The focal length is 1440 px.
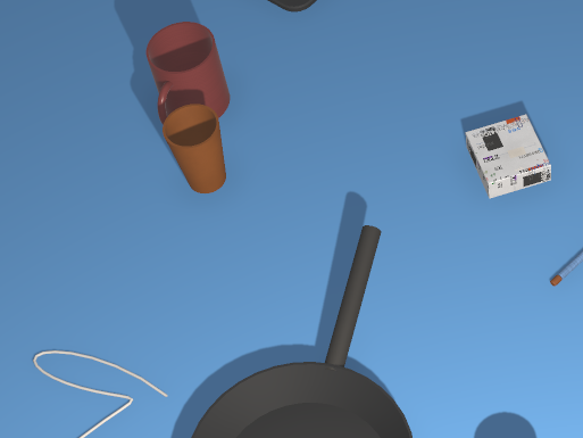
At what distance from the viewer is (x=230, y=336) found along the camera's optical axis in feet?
5.35

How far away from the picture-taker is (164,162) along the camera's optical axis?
1.80 meters

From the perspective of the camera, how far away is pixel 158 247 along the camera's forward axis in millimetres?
1720

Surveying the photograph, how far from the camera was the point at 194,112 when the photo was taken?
5.637 ft

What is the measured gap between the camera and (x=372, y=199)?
1.72m

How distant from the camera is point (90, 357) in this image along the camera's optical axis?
1.64m

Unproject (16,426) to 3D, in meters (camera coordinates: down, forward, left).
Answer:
(0.230, 1.601, 0.306)

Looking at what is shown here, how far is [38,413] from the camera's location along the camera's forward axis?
1606 millimetres

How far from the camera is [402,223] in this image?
5.536ft

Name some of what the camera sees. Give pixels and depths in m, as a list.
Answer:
- cup [201,157]: 1.692 m
